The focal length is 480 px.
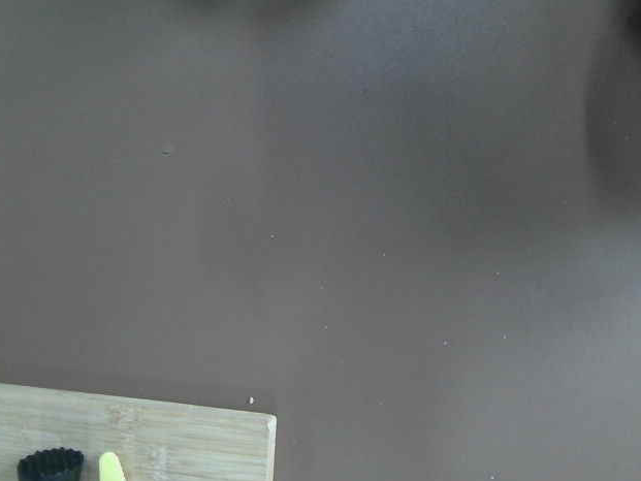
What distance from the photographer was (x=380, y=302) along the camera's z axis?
0.920 feet

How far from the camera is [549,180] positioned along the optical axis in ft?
0.89

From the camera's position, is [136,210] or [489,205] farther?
[136,210]

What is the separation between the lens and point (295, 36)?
0.29 meters

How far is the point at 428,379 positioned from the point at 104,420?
0.19 m

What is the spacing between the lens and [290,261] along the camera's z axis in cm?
28.7

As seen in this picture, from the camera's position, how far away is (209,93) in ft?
0.97

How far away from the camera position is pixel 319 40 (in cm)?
28.9

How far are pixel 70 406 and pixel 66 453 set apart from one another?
26 millimetres

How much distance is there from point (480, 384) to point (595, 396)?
6.2 cm

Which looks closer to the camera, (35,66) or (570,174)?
(570,174)

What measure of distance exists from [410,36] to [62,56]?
0.22m

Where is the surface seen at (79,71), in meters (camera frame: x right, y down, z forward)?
(-0.155, -0.109, 0.307)

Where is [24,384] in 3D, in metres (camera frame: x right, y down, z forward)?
(-0.189, 0.092, 0.305)

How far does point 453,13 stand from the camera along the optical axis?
28.0 centimetres

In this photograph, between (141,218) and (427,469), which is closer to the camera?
(427,469)

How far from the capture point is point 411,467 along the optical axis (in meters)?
0.28

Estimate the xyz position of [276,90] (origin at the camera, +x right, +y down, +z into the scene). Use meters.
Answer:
(-0.027, -0.092, 0.292)

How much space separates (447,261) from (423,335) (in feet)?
0.15

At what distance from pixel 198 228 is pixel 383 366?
0.457 feet

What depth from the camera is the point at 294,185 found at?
0.29 meters
